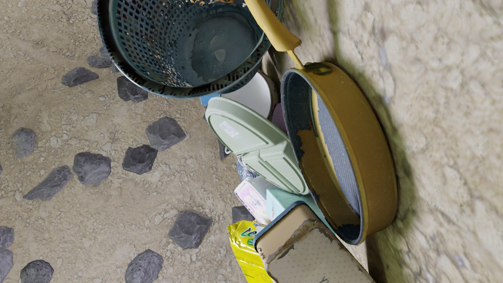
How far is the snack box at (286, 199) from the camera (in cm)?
60.8
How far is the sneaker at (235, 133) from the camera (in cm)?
80.1
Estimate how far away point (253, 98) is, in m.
0.616
